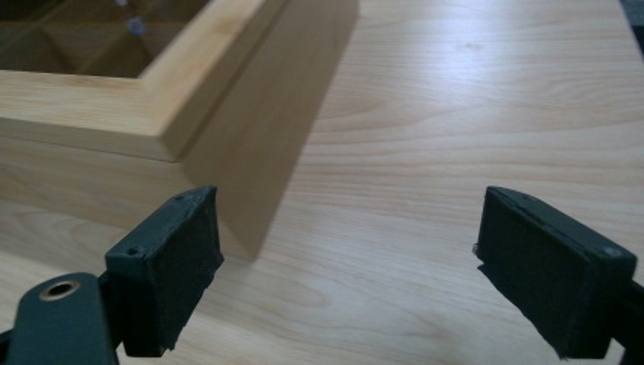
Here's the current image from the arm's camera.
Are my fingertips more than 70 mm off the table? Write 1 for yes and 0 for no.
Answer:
0
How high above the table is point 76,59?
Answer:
Measured up from the table, point 76,59 is at 54 mm.
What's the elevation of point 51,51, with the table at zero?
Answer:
Measured up from the table, point 51,51 is at 63 mm.
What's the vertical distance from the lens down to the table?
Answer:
The lens's height over the table is 146 mm.
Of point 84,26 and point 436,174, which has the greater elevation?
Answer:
Of point 84,26 and point 436,174, point 84,26 is higher.
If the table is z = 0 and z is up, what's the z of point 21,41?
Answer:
Measured up from the table, point 21,41 is at 74 mm.
